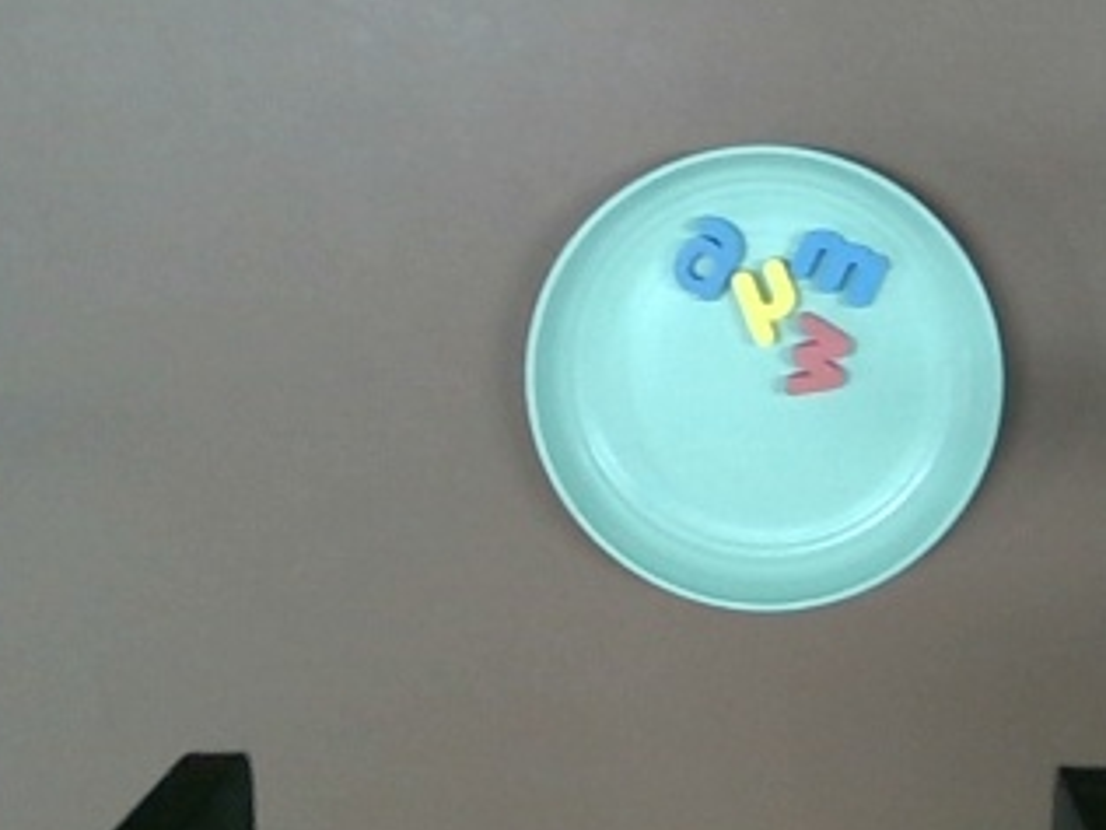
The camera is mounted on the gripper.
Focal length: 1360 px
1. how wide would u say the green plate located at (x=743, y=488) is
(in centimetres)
20.0
